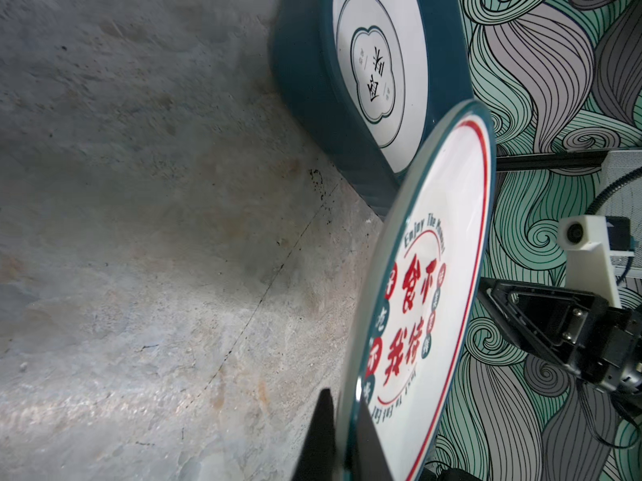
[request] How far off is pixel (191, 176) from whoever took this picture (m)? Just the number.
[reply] 0.176
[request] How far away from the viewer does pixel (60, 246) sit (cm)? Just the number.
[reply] 13.4
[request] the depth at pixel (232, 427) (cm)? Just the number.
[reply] 21.3
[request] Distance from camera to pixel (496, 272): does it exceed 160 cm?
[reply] No
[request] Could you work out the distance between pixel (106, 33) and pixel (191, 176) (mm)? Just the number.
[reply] 71
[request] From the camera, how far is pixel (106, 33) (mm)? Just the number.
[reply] 141
